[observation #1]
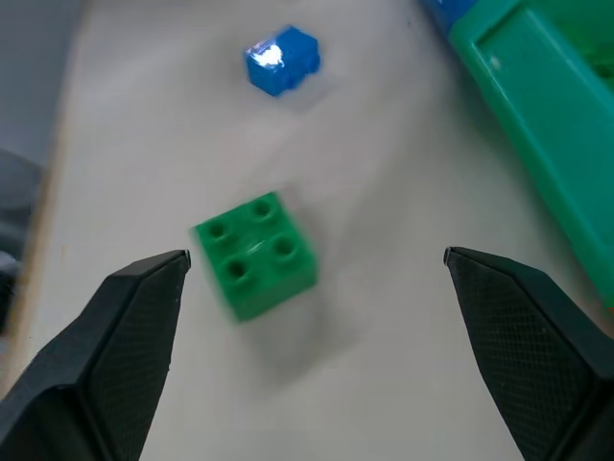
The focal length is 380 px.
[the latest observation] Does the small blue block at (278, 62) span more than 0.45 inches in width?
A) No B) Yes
B) Yes
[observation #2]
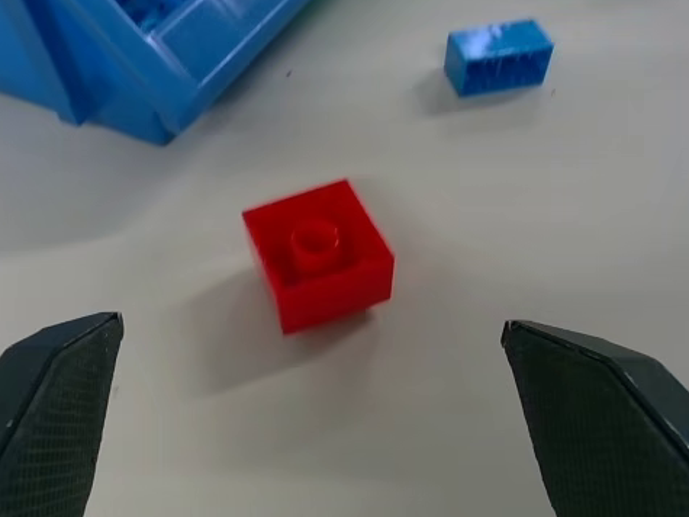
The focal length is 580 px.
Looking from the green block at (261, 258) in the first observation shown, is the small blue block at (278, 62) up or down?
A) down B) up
B) up
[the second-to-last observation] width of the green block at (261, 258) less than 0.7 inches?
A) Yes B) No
B) No
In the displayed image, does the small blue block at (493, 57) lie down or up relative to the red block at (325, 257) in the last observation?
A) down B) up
B) up
